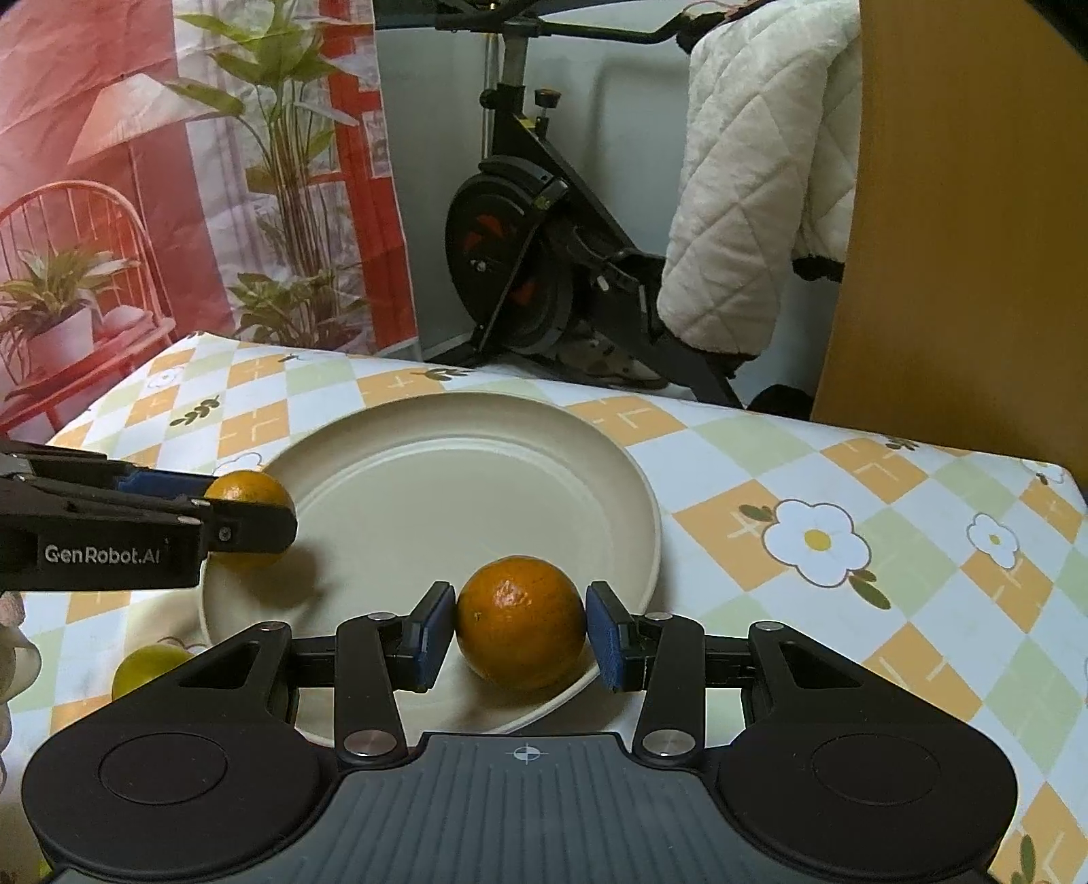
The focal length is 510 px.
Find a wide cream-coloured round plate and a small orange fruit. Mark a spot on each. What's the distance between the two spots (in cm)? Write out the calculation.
Wide cream-coloured round plate: pixel (409, 495), depth ≈ 24.5 cm
Small orange fruit: pixel (519, 609), depth ≈ 12.8 cm
Offset in the image plane ≈ 6.0 cm
Depth offset = 24.5 - 12.8 = 11.7 cm
Straight-line distance = √(offset in the image plane² + depth offset²) = √(6.0² + 11.7²) = 13.1 cm
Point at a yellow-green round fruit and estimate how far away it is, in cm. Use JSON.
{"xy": [153, 661], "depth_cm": 13.4}
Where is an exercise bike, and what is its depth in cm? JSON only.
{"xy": [538, 256], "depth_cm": 103.8}
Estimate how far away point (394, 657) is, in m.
0.094
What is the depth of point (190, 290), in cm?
73.2
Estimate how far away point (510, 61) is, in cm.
80.5
